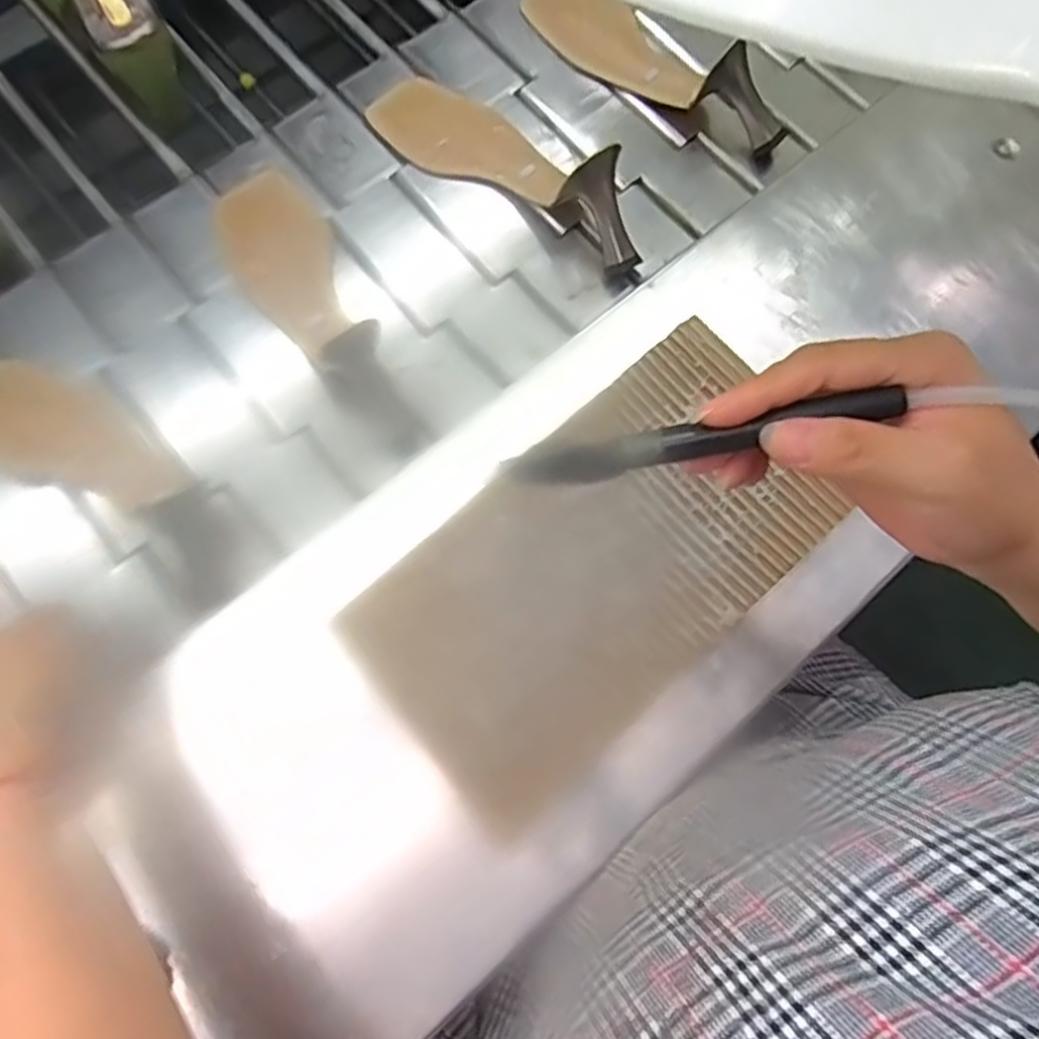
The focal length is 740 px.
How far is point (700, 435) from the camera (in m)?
0.27
